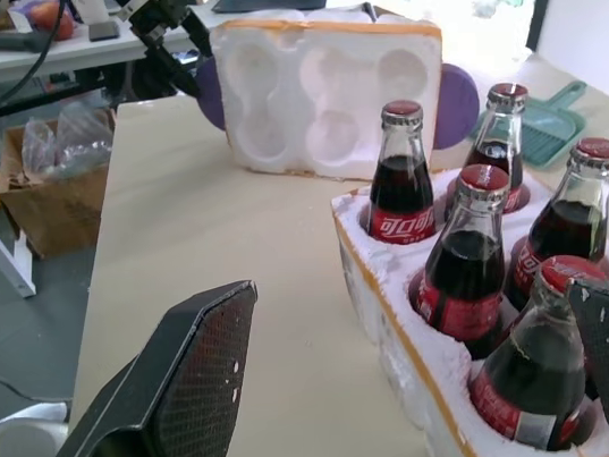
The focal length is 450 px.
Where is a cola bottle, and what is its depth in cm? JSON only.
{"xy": [402, 195], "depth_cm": 30.5}
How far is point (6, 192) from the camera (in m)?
1.391
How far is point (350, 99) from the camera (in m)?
0.492
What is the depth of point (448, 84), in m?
0.508
